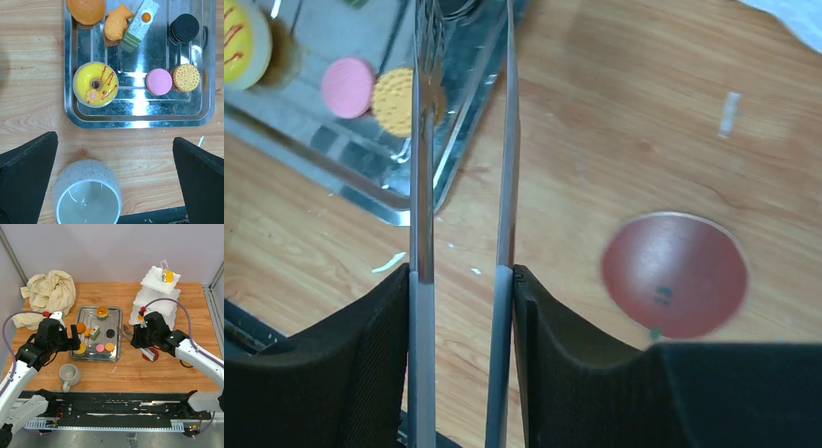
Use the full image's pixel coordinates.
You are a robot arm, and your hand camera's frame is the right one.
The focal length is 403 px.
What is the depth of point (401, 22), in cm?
28.8
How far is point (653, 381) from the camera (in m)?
0.034
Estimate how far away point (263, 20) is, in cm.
31.0
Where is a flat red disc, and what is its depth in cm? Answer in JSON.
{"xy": [675, 276], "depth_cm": 25.4}
